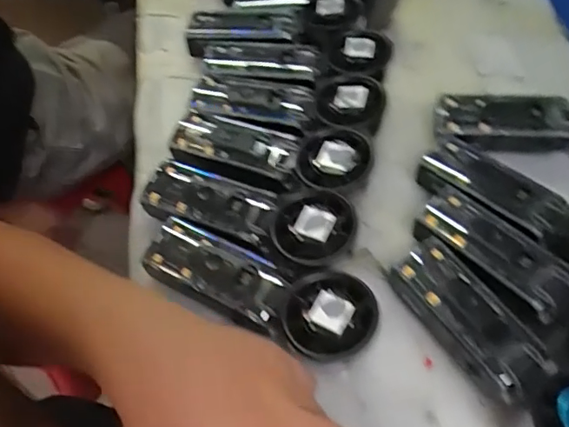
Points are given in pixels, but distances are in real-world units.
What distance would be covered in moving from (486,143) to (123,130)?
0.550 meters

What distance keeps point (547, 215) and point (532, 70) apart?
8.83 inches

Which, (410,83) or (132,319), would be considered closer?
(132,319)

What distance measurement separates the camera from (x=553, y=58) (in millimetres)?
561

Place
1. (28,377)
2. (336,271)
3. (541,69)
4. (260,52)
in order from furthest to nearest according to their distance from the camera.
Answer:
(541,69) > (260,52) > (336,271) > (28,377)

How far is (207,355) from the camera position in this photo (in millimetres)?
265

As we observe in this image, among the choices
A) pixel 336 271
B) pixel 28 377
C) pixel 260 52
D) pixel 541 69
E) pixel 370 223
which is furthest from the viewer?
pixel 541 69

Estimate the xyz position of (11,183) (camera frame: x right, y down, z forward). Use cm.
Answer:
(-37.9, -4.2, 69.9)

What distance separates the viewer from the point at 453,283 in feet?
1.179

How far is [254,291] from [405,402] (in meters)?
0.121

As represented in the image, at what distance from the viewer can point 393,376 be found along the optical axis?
1.150ft

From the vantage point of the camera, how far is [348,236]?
13.64 inches

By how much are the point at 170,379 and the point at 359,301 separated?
12.7 centimetres

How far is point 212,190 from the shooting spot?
387 millimetres

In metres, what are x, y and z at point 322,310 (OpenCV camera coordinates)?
(0.023, 0.059, 0.317)

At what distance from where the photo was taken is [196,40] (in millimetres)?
495

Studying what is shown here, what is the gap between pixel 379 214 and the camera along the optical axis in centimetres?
42.8

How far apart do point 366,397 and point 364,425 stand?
17 mm

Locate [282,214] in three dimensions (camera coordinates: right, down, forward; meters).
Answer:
(-0.002, 0.001, 0.365)

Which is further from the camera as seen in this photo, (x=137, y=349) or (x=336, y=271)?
(x=336, y=271)

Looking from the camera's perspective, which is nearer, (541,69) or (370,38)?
(370,38)

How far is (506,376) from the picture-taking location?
32.3 centimetres

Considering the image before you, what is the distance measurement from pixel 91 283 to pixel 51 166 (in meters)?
0.501
